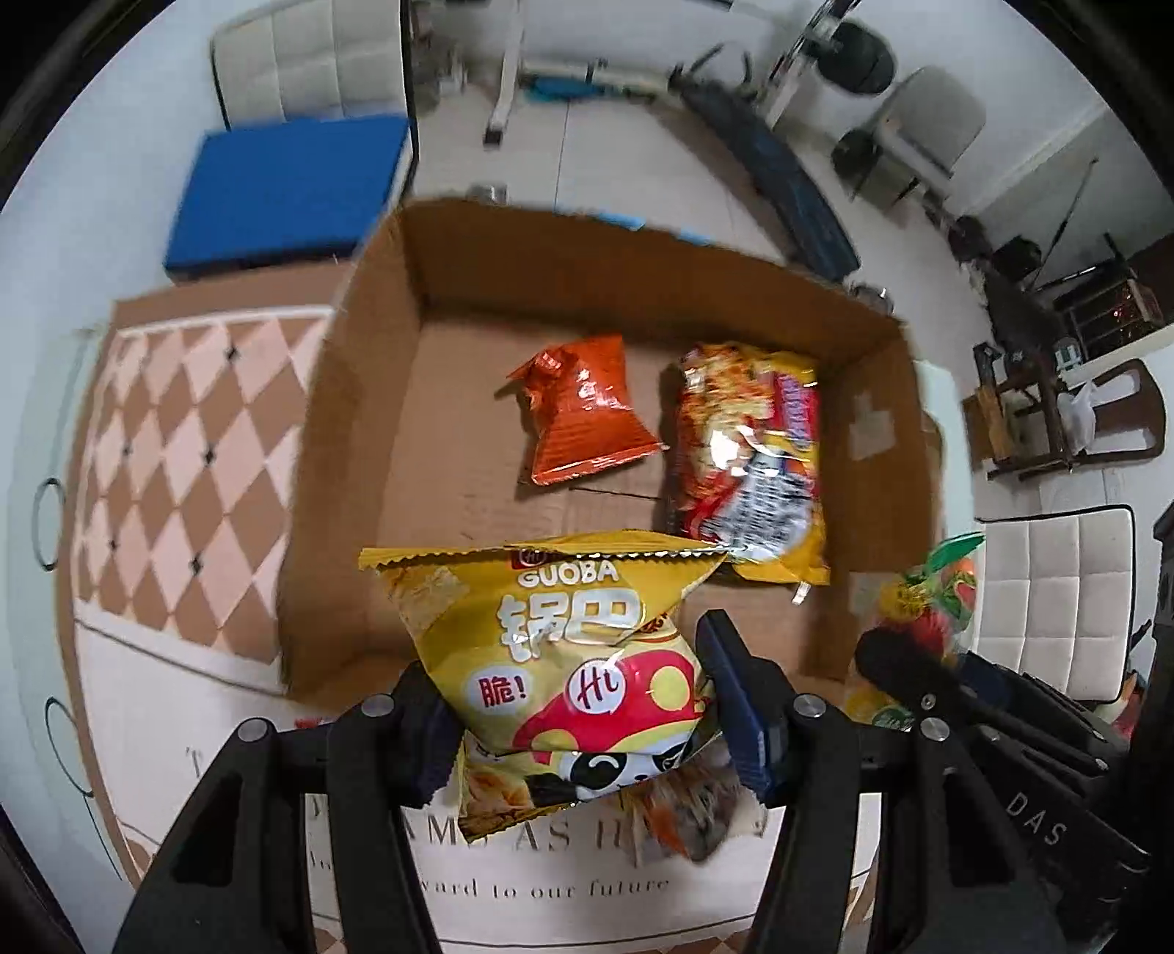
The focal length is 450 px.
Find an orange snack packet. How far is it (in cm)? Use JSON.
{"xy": [584, 412], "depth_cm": 25.1}
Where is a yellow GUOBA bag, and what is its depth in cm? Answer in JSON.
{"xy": [580, 676], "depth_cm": 8.5}
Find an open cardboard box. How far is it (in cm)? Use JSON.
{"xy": [351, 412], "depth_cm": 20.0}
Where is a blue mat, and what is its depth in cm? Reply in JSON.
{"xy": [287, 194], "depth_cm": 48.1}
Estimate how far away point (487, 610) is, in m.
0.087
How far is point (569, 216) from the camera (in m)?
0.193
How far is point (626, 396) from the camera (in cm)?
26.3
